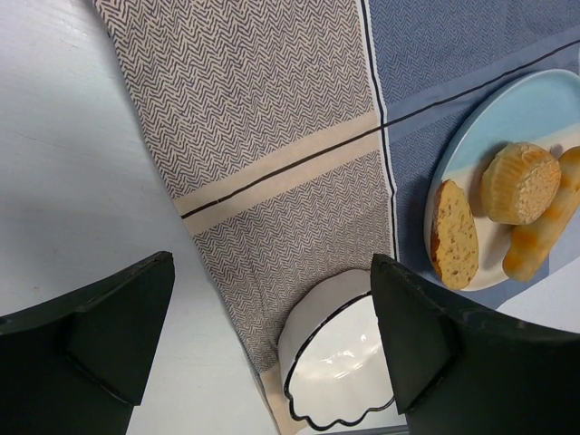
Operator: Which one is more in the foreground, the surface at <514, 328> or the surface at <160, 310>?
Robot: Pretty sure it's the surface at <514, 328>.
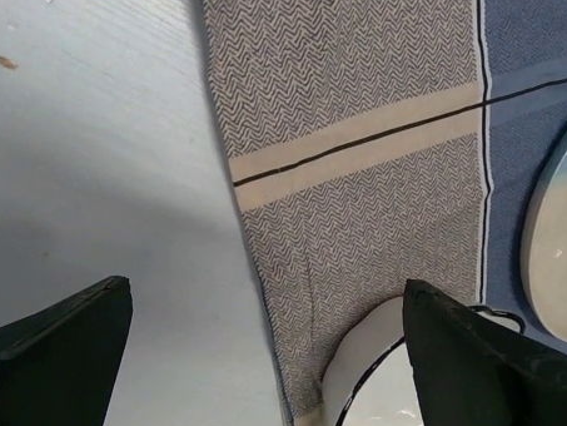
Operator: Which one is more in the foreground, the surface at <361, 252> or the surface at <260, 127>?
Robot: Pretty sure it's the surface at <260, 127>.
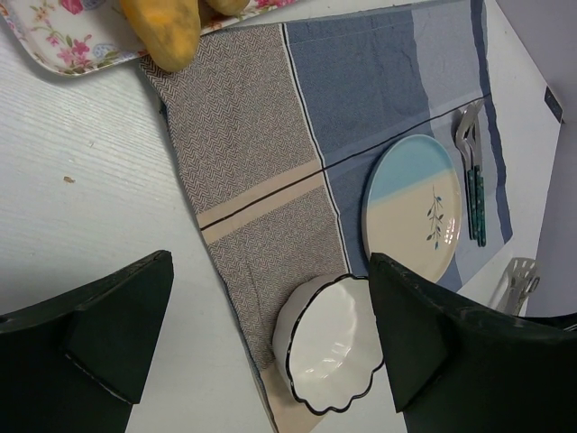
Operator: Which one is more in the foreground, the surface at <297, 262> or the surface at <102, 155>?
Robot: Pretty sure it's the surface at <102, 155>.
